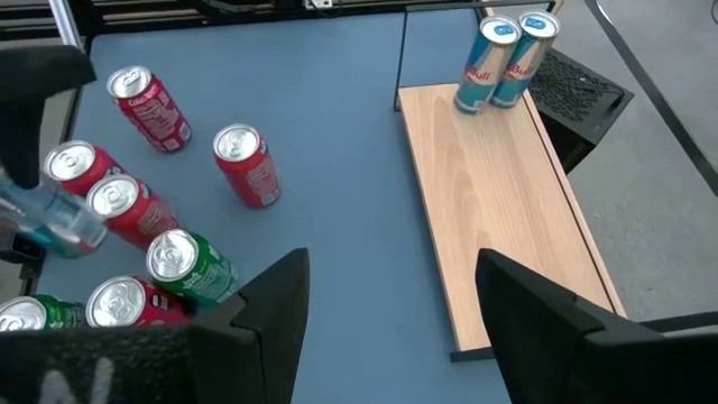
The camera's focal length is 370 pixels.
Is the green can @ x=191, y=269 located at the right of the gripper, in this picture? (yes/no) no
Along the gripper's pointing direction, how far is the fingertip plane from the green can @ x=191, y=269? Around 215 mm to go.
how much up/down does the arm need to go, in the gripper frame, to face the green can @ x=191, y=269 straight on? It's 131 mm down.
